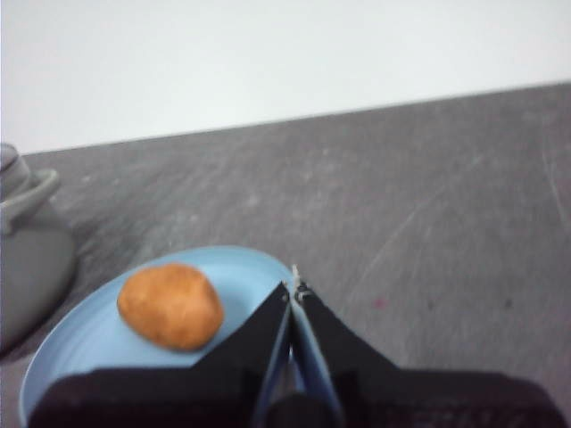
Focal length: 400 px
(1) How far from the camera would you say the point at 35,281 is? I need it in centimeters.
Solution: Around 34.2 cm.
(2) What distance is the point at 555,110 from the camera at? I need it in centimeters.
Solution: Around 57.2 cm.
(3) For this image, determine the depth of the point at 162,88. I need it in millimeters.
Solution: Around 811 mm.
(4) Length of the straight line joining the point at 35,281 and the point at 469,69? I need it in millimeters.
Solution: Around 701 mm.
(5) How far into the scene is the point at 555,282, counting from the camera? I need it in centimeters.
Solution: Around 29.7 cm.
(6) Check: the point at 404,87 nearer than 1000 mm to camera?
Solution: Yes.
